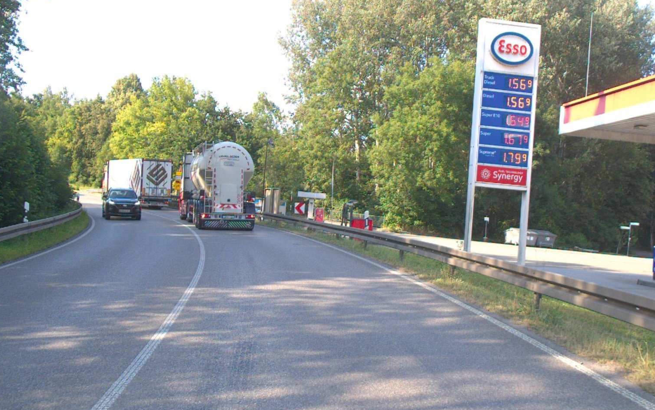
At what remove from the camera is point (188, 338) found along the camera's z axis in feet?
25.3

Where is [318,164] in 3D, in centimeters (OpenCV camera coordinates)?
(-89, -379, 6861)

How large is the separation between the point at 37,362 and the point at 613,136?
21.7m

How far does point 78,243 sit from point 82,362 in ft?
55.5

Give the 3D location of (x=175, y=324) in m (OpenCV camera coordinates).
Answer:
(-1.84, 1.38, 8.48)

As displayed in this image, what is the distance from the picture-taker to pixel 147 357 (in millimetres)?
6763

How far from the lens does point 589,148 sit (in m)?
73.0

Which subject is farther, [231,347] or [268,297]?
[268,297]

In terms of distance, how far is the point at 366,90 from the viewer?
7158 centimetres

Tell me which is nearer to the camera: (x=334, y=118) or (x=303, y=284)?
(x=303, y=284)

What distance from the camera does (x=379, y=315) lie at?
9413 mm

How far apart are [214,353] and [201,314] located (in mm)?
2374

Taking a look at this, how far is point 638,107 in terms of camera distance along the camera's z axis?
19.3m

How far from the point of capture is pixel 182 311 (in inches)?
374

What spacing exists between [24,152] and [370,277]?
1667 cm

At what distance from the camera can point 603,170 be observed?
253 ft

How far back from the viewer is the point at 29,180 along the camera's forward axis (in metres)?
23.0

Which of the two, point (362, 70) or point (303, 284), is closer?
point (303, 284)

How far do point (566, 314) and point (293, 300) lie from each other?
4084mm

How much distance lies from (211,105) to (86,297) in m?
68.5

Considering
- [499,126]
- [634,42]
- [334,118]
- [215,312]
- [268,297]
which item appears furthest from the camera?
[634,42]

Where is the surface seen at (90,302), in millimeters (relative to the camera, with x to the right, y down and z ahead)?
(-3450, 1354, 10166)

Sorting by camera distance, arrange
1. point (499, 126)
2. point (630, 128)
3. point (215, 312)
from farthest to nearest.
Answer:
point (630, 128)
point (499, 126)
point (215, 312)
